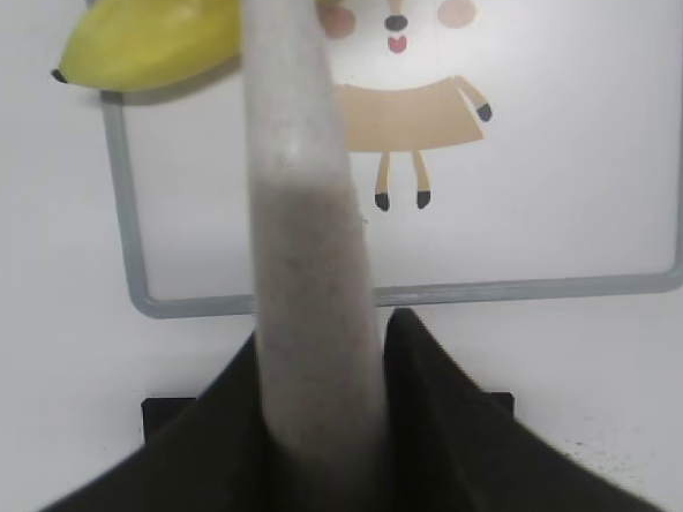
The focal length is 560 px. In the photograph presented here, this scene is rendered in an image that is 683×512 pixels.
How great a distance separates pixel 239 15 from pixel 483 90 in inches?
3.52

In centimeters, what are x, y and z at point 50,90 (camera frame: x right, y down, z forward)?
(-11.4, -6.5, 22.2)

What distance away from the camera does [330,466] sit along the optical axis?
8.4cm

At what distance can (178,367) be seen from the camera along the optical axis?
9.63 inches

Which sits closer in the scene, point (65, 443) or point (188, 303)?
point (188, 303)

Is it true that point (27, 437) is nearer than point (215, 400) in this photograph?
No

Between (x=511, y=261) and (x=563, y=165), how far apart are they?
0.040m

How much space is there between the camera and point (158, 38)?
181 mm

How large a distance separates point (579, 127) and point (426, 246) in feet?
0.230

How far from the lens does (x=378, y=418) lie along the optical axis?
0.090 metres

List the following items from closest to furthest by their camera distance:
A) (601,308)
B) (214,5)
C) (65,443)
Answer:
(214,5) → (601,308) → (65,443)

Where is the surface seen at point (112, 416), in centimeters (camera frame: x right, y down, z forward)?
(-10.0, 7.0, 25.2)

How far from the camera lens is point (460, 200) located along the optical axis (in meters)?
0.214

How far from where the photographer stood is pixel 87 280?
0.783ft

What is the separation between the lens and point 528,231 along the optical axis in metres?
0.215

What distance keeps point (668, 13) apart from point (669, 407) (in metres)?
0.151

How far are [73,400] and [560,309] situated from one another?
209mm

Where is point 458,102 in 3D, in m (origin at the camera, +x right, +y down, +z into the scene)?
(0.043, -0.056, 0.206)

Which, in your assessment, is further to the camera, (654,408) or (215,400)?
(654,408)

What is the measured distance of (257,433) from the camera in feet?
0.258

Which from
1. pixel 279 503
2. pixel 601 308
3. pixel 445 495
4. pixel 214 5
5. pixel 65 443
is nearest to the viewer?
pixel 445 495

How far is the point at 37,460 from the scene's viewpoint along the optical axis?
0.852 ft

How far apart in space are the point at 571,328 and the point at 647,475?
0.073 metres
